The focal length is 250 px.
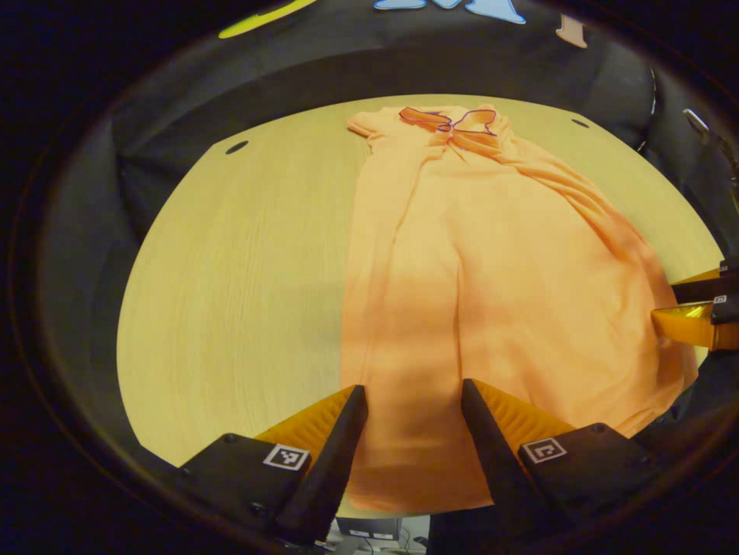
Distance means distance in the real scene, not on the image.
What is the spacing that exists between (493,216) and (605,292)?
5.10 inches

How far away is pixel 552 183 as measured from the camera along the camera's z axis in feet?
0.66

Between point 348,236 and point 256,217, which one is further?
point 256,217

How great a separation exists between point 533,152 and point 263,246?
0.34 m

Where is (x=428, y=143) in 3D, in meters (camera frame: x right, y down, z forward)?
(0.066, -0.191, 0.260)

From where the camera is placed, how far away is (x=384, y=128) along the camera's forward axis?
29.8 cm

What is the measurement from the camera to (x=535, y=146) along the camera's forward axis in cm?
23.4

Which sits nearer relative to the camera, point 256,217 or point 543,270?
point 543,270

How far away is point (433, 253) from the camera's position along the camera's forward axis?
182mm

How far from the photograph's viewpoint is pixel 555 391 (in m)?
0.11

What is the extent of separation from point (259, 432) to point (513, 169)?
1.224ft

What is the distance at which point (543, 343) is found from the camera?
128 millimetres

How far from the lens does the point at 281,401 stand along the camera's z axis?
0.15 m

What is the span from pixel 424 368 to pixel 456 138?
0.29 m

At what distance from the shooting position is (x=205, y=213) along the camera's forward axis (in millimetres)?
289

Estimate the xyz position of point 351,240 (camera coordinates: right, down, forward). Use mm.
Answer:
(-16, -35, 205)

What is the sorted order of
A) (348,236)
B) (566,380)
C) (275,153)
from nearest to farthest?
1. (566,380)
2. (348,236)
3. (275,153)

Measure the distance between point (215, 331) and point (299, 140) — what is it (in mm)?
361

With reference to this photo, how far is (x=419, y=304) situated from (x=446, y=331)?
0.091 feet

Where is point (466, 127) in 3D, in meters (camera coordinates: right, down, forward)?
(0.128, -0.248, 0.273)

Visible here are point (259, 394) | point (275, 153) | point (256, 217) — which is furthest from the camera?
point (275, 153)

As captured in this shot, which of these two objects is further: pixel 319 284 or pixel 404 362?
pixel 319 284

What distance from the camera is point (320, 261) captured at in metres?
0.20
